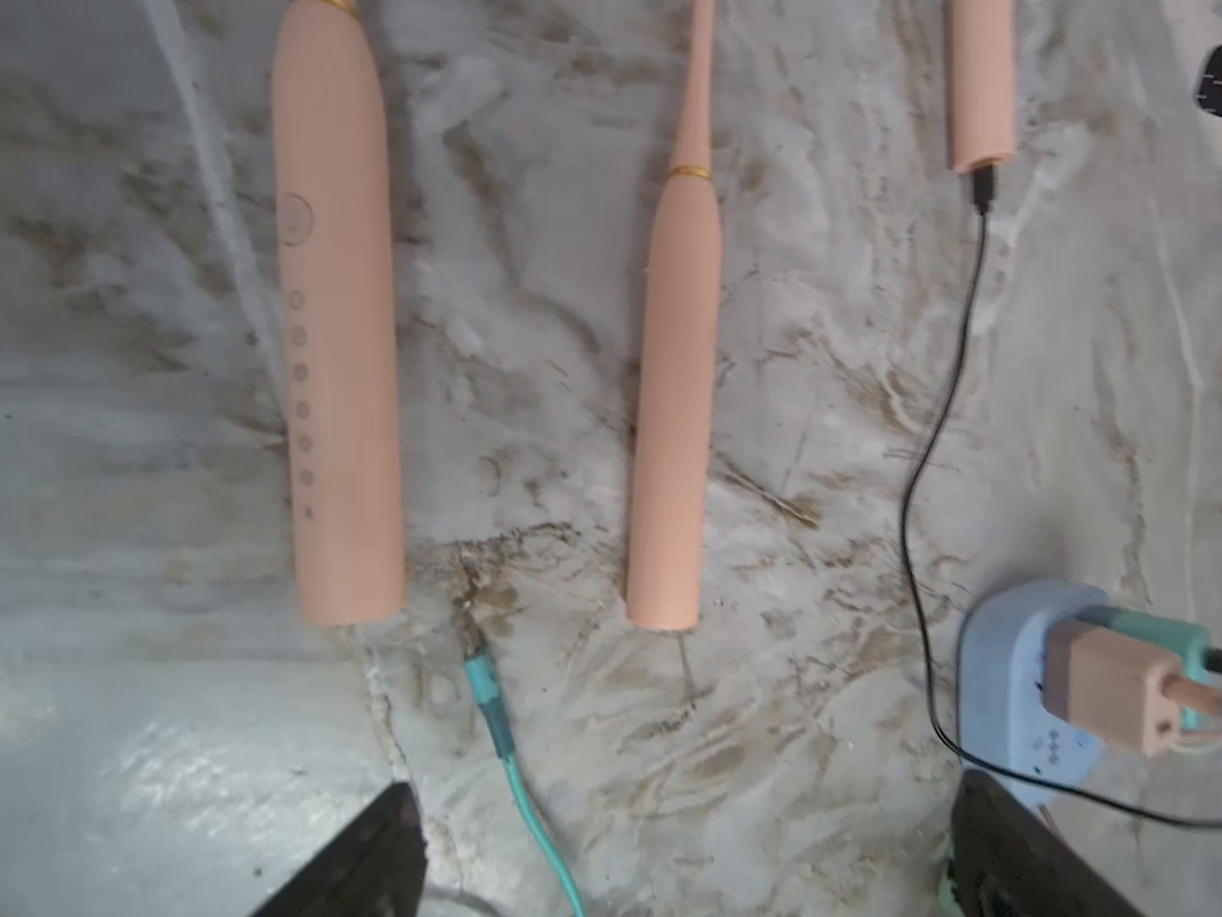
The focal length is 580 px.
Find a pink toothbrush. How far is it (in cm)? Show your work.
Pixel: (684, 257)
Edges: (647, 281), (720, 287)
Size in pixels = √((720 - 647)² + (287 - 281)²) = 73 px
Physical size ≈ 2.4 cm
Distance from the camera = focal length · physical size / size in pixels = 580 · 2.4 / 73 = 19.1 cm
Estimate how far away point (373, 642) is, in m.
0.163
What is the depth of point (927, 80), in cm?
25.2
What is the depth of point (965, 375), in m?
0.282
